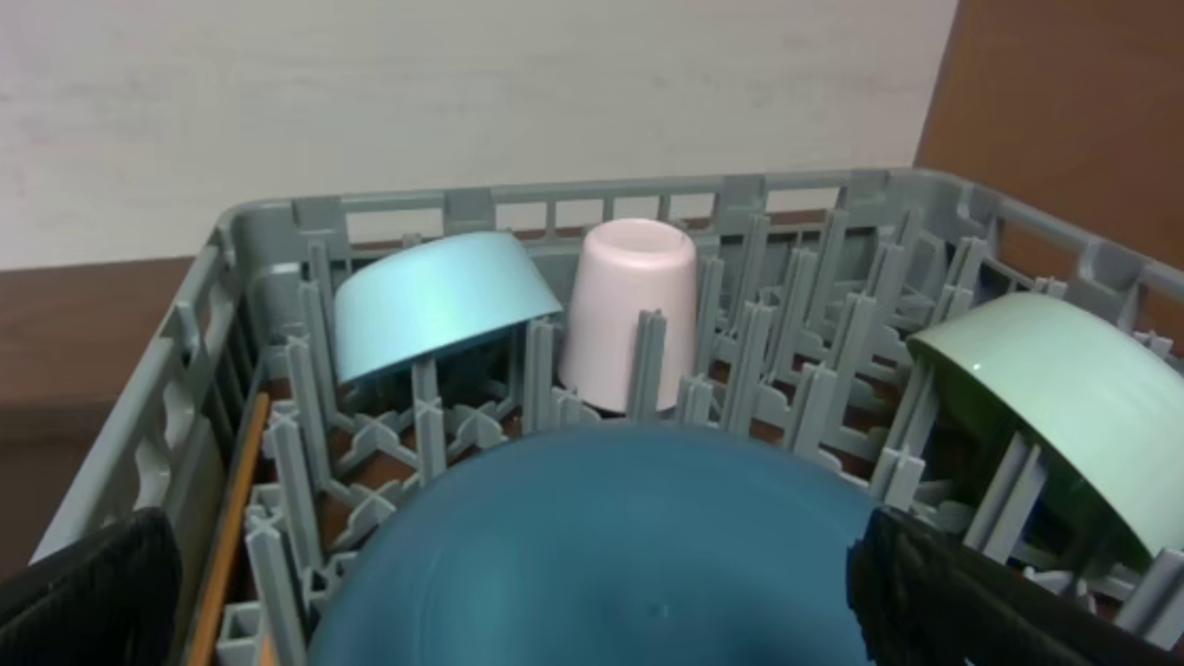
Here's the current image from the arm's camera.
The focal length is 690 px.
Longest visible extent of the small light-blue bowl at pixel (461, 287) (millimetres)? About 97 millimeters.
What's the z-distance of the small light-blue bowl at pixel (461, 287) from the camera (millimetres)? About 304 millimeters.
